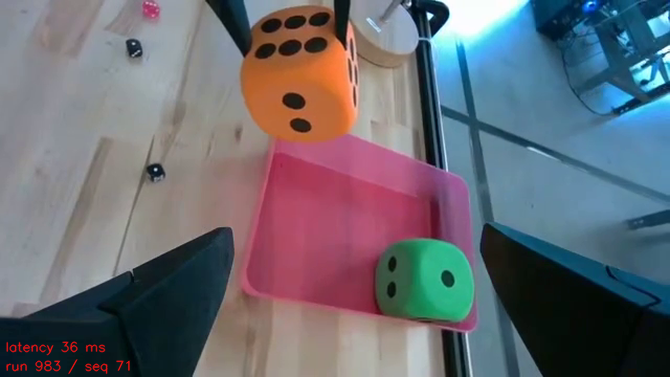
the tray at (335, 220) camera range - 16 in
